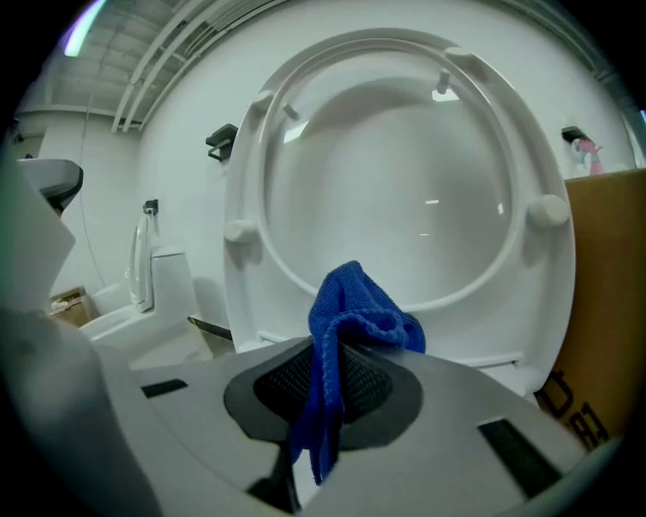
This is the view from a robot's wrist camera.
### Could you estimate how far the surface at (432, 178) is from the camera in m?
About 0.138 meters

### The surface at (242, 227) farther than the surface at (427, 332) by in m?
About 0.035 meters

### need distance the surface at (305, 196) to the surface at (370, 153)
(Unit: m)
About 0.103 meters

